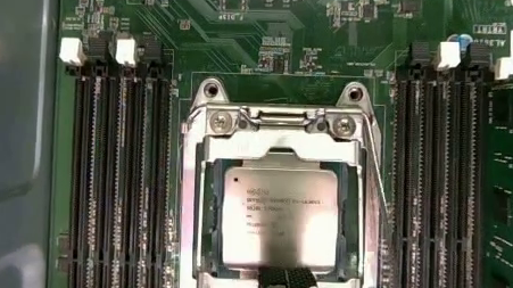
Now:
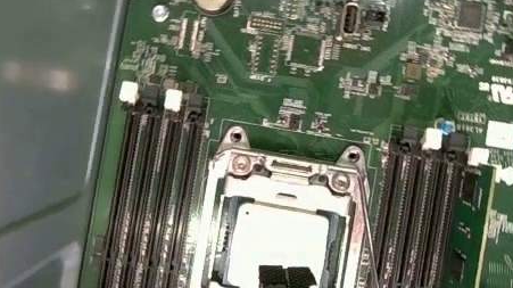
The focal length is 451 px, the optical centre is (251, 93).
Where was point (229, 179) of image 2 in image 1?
[209, 141]
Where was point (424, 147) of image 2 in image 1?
[440, 66]
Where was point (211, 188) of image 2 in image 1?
[189, 156]
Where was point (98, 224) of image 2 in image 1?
[59, 219]
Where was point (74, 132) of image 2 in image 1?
[6, 105]
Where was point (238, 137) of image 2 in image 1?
[213, 90]
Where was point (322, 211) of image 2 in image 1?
[326, 163]
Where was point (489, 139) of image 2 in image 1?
out of view
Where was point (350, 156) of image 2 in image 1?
[352, 95]
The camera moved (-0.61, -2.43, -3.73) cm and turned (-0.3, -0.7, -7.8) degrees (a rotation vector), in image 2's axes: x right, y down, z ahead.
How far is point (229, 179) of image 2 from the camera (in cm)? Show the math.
Match in image 1: (209, 141)
Lens distortion: small
Corrected for the turn = (209, 141) rotated by (0.3, 0.7, 7.8) degrees = (209, 133)
Disparity in y = 133 - 179 = -46 px
Pixels from centre = 133 - 93 = 40 px
Depth = (focal length * move down - pixels from centre * move ahead) / disparity = (451 * (-2.43) - 40 * (-3.73)) / (-46) = (-1095.93 - (-149.2)) / (-46) = -946.73 / (-46) = 20.6 cm
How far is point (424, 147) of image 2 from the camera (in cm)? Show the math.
Match in image 1: (440, 66)
Lens distortion: small
Corrected for the turn = (440, 66) rotated by (0.3, 0.7, 7.8) degrees = (449, 90)
Disparity in y = 90 - 147 = -57 px
Pixels from centre = 90 - 93 = -3 px
Depth = (focal length * move down - pixels from centre * move ahead) / disparity = (451 * (-2.43) - (-3) * (-3.73)) / (-57) = (-1095.93 - 11.19) / (-57) = -1107.12 / (-57) = 19.4 cm
